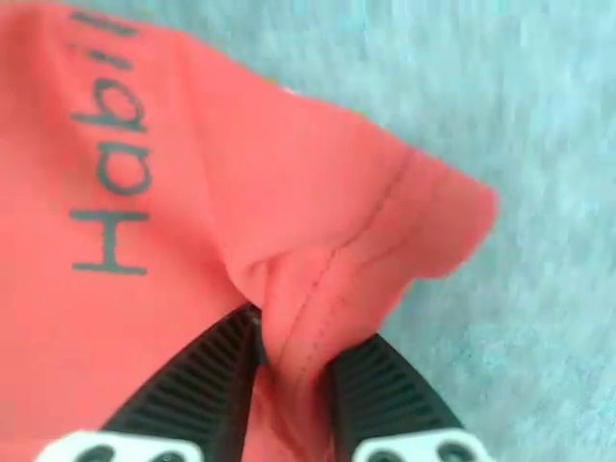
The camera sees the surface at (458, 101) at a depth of 15 centimetres.
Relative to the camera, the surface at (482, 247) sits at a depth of 17 centimetres.
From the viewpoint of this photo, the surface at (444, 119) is 15 centimetres away.
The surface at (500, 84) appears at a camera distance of 16 centimetres.
